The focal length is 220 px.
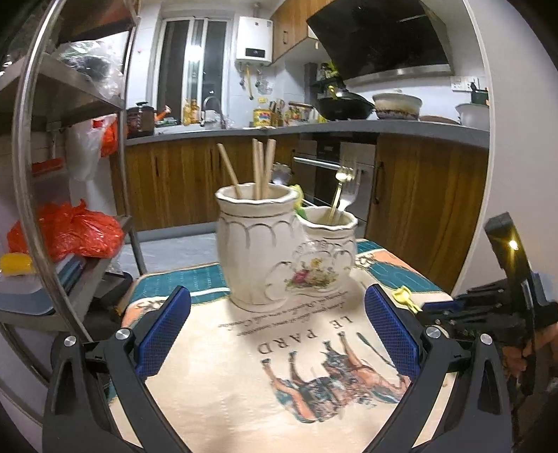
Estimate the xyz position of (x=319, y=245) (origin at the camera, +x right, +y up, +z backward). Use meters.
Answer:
(0.044, -0.021, -0.235)

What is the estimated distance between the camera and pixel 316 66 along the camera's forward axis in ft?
5.306

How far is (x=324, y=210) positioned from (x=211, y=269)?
0.184m

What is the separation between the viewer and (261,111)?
1726 mm

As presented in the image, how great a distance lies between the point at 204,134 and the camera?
135.6cm

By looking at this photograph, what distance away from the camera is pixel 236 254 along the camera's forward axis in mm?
202

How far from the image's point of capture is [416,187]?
53.6 centimetres

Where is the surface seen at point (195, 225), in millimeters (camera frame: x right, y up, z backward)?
(-639, 11, -1585)

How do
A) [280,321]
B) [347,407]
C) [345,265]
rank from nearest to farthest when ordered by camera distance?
1. [347,407]
2. [280,321]
3. [345,265]

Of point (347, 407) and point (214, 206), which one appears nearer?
point (347, 407)

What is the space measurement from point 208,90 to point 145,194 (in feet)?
4.121

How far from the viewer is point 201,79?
5.643ft

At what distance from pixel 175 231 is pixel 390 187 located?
4.845 feet

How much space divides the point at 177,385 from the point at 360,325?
0.654 ft

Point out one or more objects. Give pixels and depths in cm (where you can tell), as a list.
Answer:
- metal shelf rack (67, 103)
- white water heater (254, 42)
- black range hood (381, 36)
- wok (344, 107): 103.2 cm
- dark window (189, 68)
- grey kitchen counter (349, 126): 72.5 cm

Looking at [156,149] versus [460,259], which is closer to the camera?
[460,259]

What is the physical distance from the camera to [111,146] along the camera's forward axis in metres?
0.940

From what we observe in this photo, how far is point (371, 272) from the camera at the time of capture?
318mm
